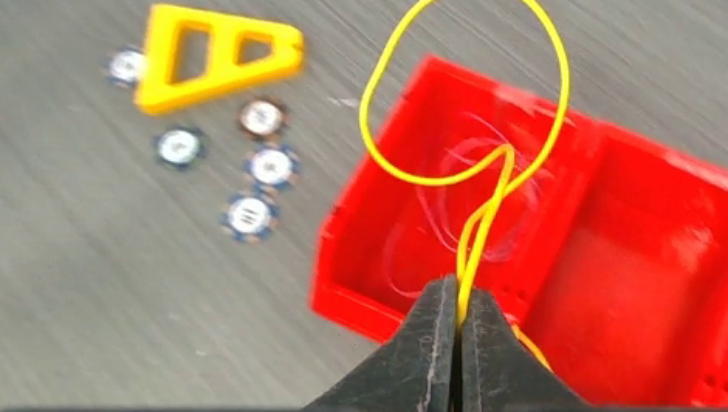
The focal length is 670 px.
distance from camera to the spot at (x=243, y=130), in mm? 544 millimeters
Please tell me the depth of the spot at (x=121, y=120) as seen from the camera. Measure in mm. 571 millimeters
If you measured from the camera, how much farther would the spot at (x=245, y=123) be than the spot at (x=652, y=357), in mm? 132 millimeters
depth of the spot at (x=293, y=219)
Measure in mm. 507 millimeters
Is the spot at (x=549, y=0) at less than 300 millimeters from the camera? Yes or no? No
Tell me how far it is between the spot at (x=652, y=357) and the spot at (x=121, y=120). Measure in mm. 443 millimeters
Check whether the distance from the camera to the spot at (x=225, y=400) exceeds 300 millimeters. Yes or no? Yes
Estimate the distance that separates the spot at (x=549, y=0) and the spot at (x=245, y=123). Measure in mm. 265 millimeters
